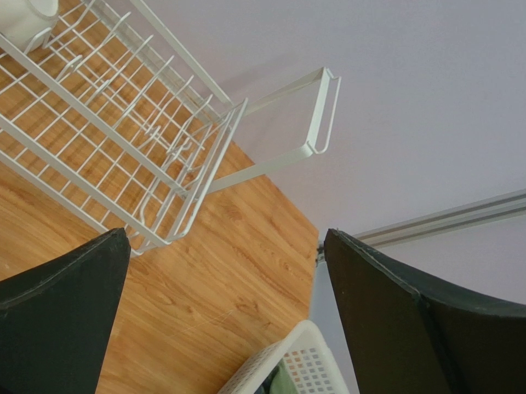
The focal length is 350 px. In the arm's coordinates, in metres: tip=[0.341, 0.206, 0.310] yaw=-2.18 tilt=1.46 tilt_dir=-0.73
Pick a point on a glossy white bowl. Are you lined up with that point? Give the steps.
Glossy white bowl: at (21, 18)
Where the gripper would land if it went straight down: (12, 325)
Gap right in the picture ≈ -0.096 m (as if seen from straight overhead; perspective puts the point's pixel right of the landing spot)
Gap up in the picture ≈ 0.258 m
Picture right, in the arm's axes = (cos(yaw), sin(yaw)) = (cos(-2.18), sin(-2.18)) = (-0.572, -0.820)
Picture up, in the arm's axes = (-sin(yaw), cos(yaw)) = (0.820, -0.572)
Move = gap right × picture right + gap up × picture up = -0.096 × (-0.572, -0.820) + 0.258 × (0.820, -0.572) = (0.266, -0.069) m
Goal = tip + move = (0.341, 0.206) + (0.266, -0.069) = (0.607, 0.137) m
Distance to move = √(0.266² + (-0.069)²) = 0.275 m
Lined up (within 0.02 m)? 0.275 ≥ 0.02, so no
